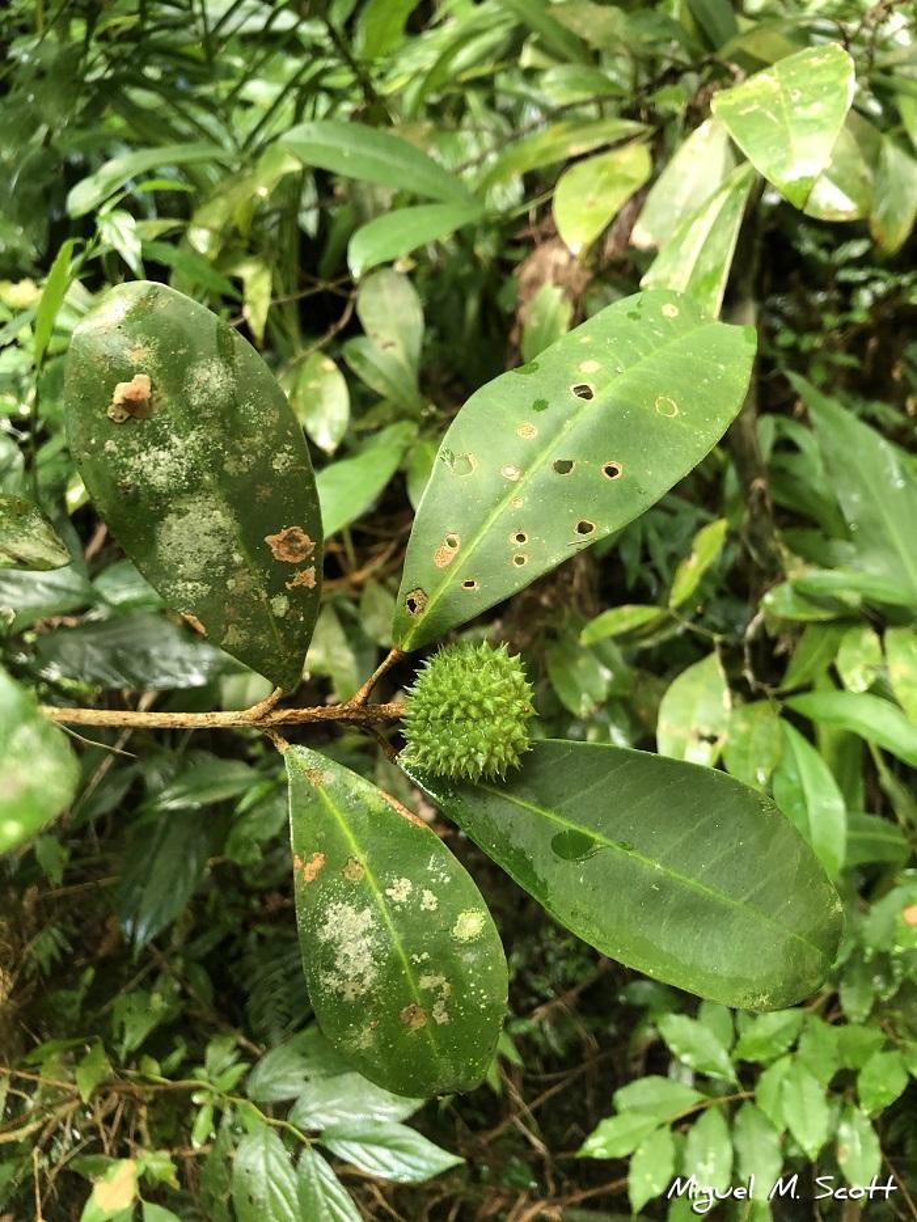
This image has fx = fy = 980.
### Could you tell me whether the spiky green fruit would fit into a gap 5 cm wide?
yes

